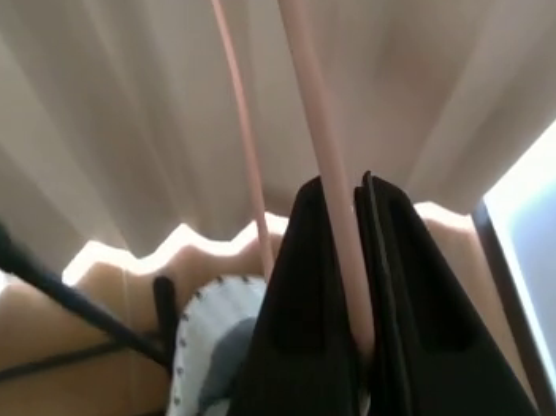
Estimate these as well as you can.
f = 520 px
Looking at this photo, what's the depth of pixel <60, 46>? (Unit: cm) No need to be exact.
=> Approx. 54 cm.
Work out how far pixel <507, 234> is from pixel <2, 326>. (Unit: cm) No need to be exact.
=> Approx. 98 cm.
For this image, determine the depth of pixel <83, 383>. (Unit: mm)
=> Approx. 973 mm.
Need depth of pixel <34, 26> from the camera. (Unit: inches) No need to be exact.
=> Approx. 20 in.
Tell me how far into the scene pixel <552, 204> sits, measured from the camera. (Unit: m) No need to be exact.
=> Approx. 0.84 m.
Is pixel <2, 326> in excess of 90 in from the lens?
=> No.
